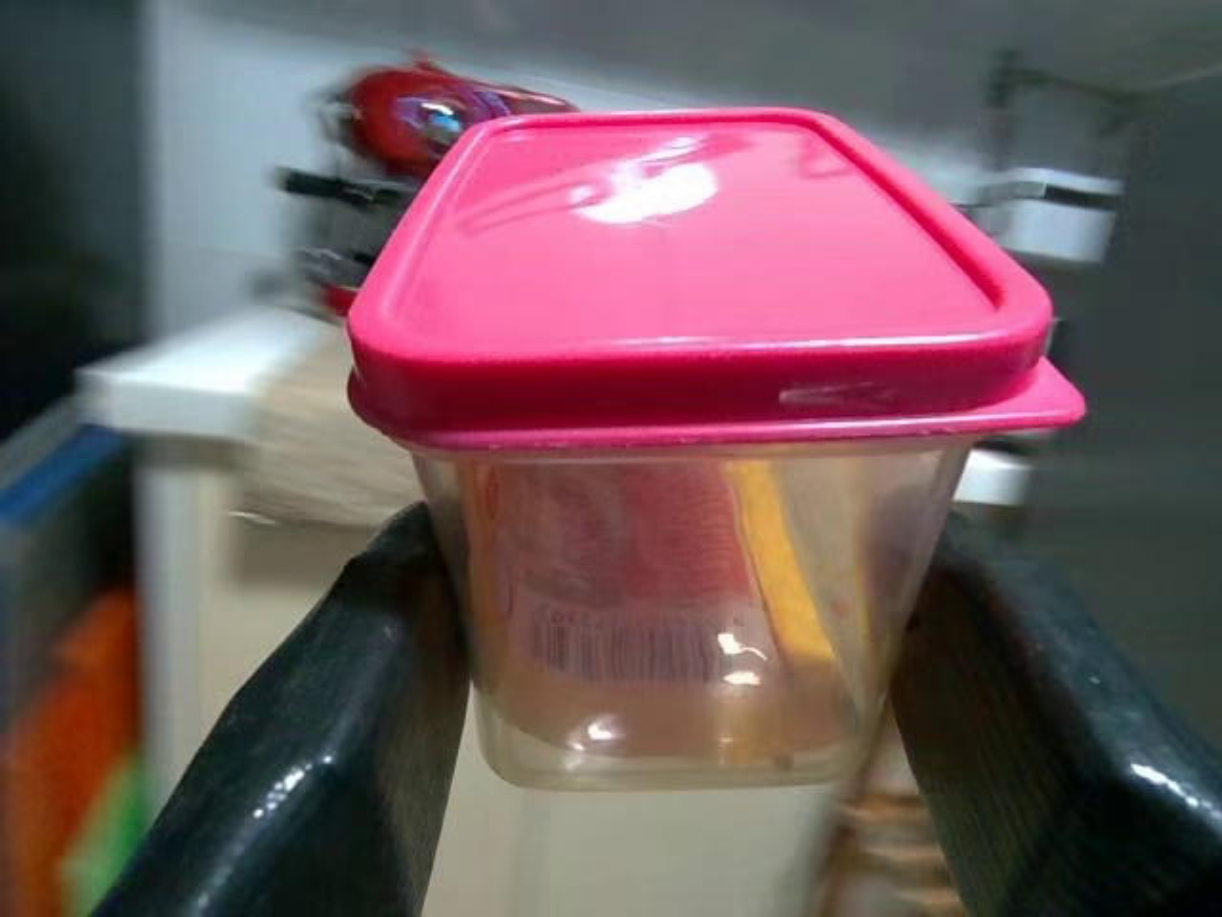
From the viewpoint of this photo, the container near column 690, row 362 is 6 centimeters away.
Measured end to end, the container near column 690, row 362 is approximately 9 centimeters.
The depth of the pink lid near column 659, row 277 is 7 centimeters.
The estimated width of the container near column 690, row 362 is 6 centimeters.
